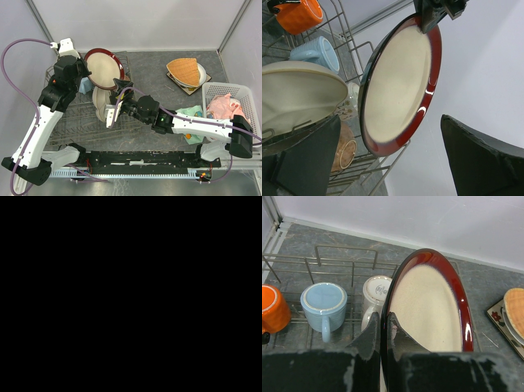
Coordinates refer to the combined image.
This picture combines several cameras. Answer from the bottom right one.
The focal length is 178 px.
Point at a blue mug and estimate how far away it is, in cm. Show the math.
Location: (324, 303)
Edges: (309, 286), (341, 324)
Span in the image = sqrt((341 - 309)**2 + (324 - 286)**2) = 50 px
Real span ~ 11.9 cm
Depth = focal length * real span / span in the image = 178 * 11.9 / 50 = 42.4 cm
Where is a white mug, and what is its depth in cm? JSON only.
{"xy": [374, 290], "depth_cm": 40.0}
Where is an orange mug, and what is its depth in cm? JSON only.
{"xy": [263, 308], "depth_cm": 35.8}
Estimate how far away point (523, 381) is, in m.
0.546
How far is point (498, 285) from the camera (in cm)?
69.4
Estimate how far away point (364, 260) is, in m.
0.613
